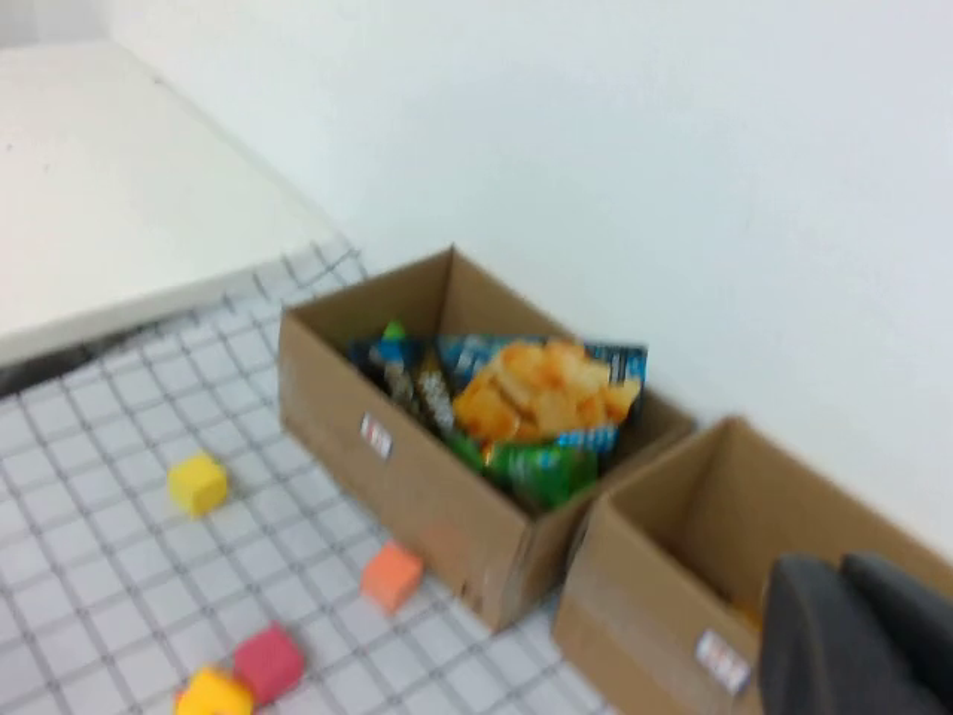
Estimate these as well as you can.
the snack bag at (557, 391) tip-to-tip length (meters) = 0.143
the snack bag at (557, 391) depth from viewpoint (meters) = 0.708
